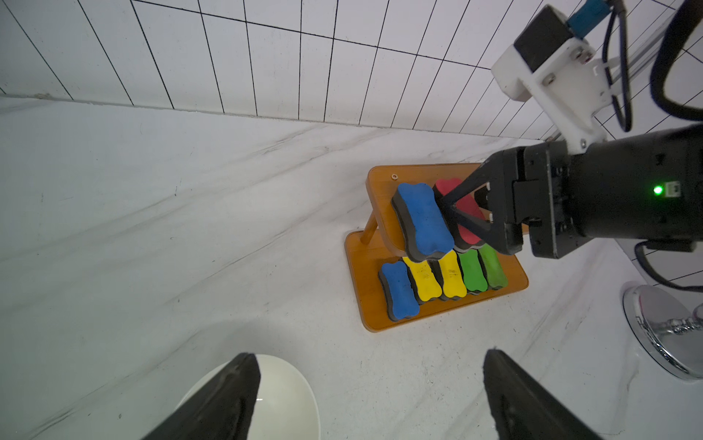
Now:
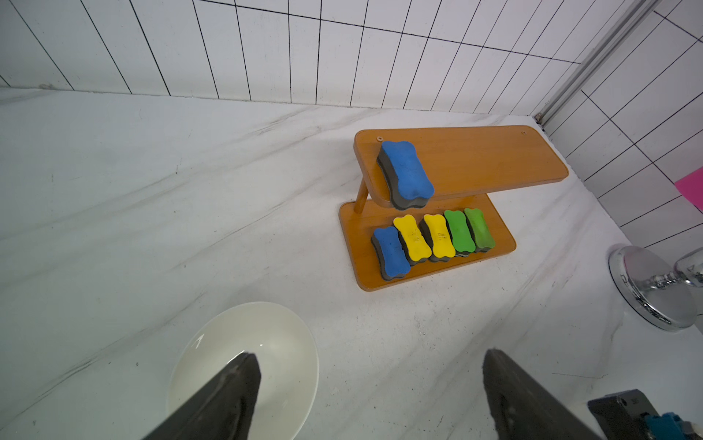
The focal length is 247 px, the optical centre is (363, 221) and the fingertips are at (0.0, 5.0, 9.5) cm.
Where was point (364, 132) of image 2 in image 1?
[378, 169]
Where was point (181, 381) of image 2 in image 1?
out of view
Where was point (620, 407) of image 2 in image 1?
out of view
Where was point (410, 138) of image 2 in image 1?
[426, 178]
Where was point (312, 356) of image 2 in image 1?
[313, 415]
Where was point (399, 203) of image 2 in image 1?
[415, 256]
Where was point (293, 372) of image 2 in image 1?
[291, 429]
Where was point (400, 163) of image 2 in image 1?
[417, 210]
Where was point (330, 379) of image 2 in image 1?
[330, 435]
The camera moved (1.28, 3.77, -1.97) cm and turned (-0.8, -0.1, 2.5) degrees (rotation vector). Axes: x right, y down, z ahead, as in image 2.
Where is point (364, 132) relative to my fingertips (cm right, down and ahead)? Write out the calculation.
Match in image 1: (378, 169)
Lens distortion: small, but non-square pixels can throw off triangulation
Depth by eye ≈ 27.7 cm
Right of the camera ≈ 0.1 cm
Down from the camera ≈ -9.3 cm
From the fingertips = (right, down, depth) - fingertips = (0.1, -9.3, 27.7) - (0.0, 5.0, 9.5) = (0.1, -14.3, 18.2) cm
Would closing now pinch that exact spot? no
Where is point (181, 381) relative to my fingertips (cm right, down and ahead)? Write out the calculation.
Match in image 1: out of view, so can't triangulate
Depth by eye ≈ 20.4 cm
Right of the camera ≈ -15.1 cm
Down from the camera ≈ 12.4 cm
From the fingertips = (right, down, depth) - fingertips = (-15.1, 12.4, 20.4) - (0.0, 5.0, 9.5) = (-15.1, 7.4, 10.9) cm
Would closing now pinch that exact spot? no
